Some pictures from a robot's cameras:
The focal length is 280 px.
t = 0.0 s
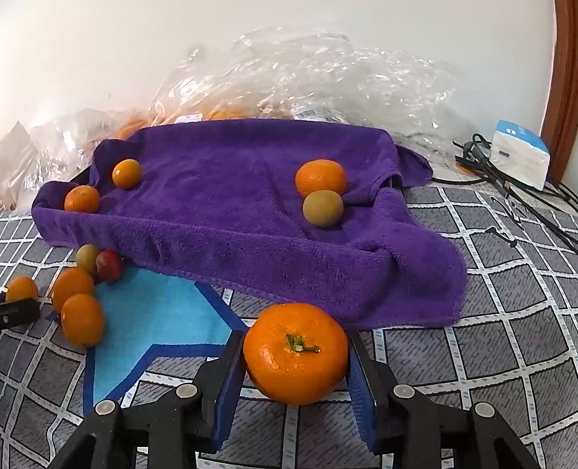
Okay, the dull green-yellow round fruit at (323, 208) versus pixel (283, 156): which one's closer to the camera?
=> The dull green-yellow round fruit at (323, 208), by the look of it.
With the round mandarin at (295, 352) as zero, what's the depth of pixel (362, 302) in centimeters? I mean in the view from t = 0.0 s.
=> My estimate is 4.3 cm.
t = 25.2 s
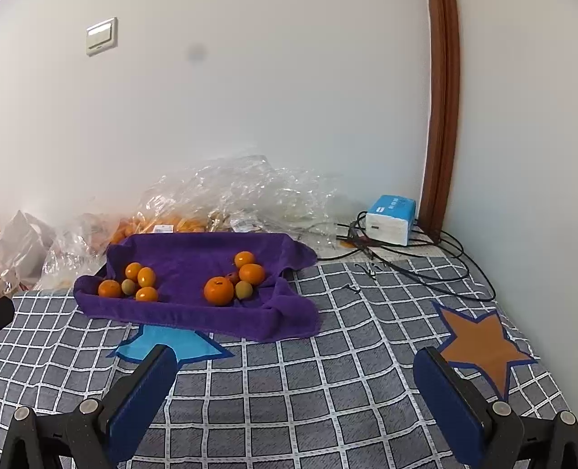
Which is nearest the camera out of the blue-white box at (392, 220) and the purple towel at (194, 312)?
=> The purple towel is the nearer one.
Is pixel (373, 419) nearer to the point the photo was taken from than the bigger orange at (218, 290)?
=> yes
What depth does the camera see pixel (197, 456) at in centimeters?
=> That's 18.7 cm.
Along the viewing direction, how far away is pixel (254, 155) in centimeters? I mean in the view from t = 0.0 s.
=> Looks like 29.9 cm.
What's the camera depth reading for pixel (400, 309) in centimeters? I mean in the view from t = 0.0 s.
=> Looks like 13.4 cm.
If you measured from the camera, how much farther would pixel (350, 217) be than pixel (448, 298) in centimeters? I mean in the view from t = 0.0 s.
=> I'd say 6.6 cm.
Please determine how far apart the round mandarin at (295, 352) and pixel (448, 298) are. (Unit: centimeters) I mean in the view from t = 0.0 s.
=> ~9.8 cm
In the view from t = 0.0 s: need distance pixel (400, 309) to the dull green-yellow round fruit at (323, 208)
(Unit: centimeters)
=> It comes to 8.4 cm.
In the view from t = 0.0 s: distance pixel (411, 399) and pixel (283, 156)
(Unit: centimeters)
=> Looks like 26.8 cm.
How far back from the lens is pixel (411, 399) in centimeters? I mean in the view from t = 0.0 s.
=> The camera is 6.3 cm from pixel (411, 399).
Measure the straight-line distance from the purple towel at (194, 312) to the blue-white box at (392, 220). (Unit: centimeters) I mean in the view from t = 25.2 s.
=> I'd say 39.7 cm.
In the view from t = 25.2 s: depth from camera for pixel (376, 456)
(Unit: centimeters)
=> I'd estimate 18.4 cm.
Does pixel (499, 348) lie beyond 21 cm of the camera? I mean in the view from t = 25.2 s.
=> yes
